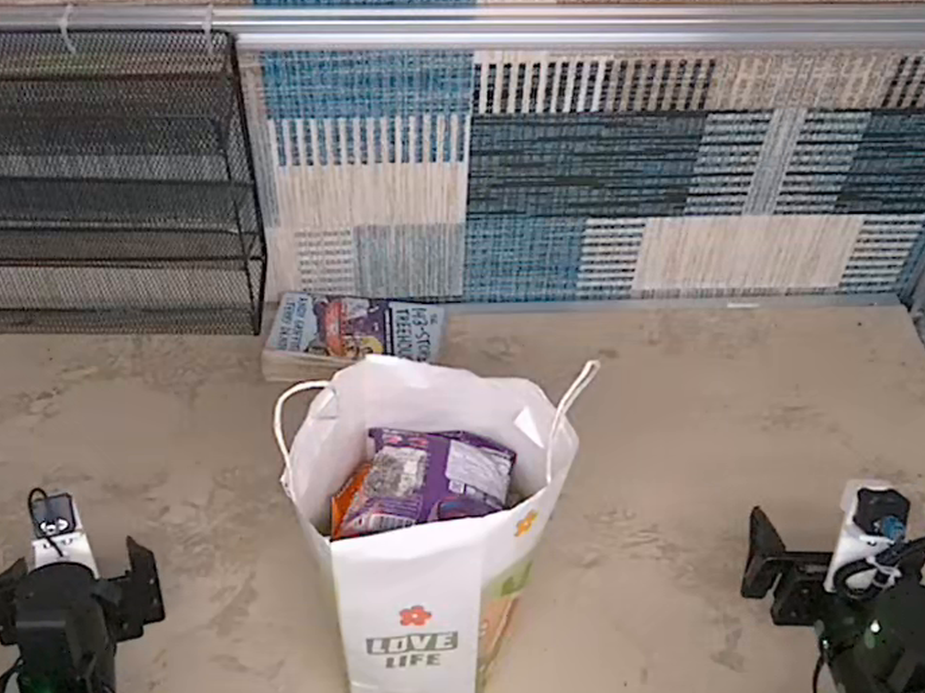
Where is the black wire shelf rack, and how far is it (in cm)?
(3, 146), 108.1 cm
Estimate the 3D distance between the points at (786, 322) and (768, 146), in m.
0.221
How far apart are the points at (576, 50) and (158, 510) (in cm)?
63.8
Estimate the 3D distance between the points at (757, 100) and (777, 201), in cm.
14.6
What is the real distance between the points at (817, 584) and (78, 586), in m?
0.579
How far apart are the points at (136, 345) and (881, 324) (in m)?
0.902
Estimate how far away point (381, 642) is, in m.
0.820
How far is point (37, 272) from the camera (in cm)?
121.1
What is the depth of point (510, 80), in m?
1.058
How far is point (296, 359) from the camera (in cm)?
115.1
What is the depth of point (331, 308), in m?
1.217
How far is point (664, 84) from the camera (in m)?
1.065
